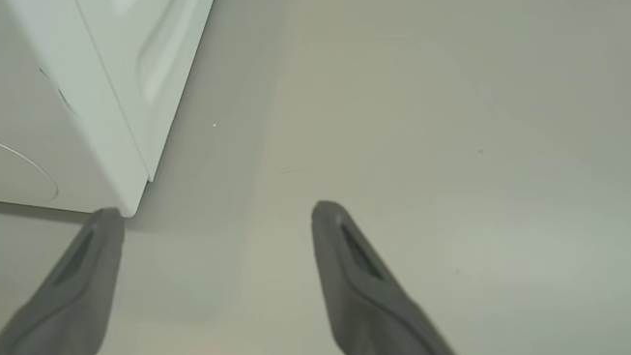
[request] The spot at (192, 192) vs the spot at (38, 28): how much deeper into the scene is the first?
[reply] 21.2 cm.
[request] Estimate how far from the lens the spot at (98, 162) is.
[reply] 32.0 cm.
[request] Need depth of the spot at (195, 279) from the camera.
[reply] 39.4 cm.
